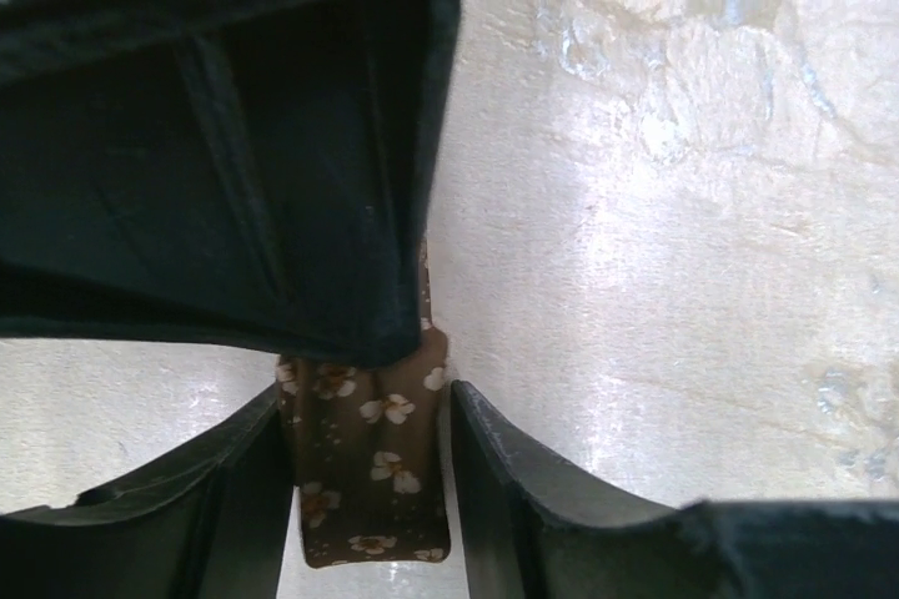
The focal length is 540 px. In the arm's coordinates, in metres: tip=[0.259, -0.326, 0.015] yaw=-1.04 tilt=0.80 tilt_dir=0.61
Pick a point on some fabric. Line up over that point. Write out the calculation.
Fabric: at (361, 412)
Going straight down, the gripper lands at: (376, 390)
Offset right in the picture ~ 0.002 m
Offset up in the picture ~ 0.003 m
Picture right, in the arm's axes = (cos(yaw), sin(yaw)) = (cos(-1.04), sin(-1.04)) = (0.506, -0.862)
Picture up, in the arm's axes = (-sin(yaw), cos(yaw)) = (0.862, 0.506)
Move = offset right * picture right + offset up * picture up = 0.002 * (0.506, -0.862) + 0.003 * (0.862, 0.506) = (0.004, 0.000) m
Target = tip + move = (0.259, -0.326) + (0.004, 0.000) = (0.263, -0.326) m
Distance to move = sqrt(0.004**2 + 0.000**2) = 0.004 m
Lined up before moving (within 0.02 m)? 0.004 < 0.02, so yes
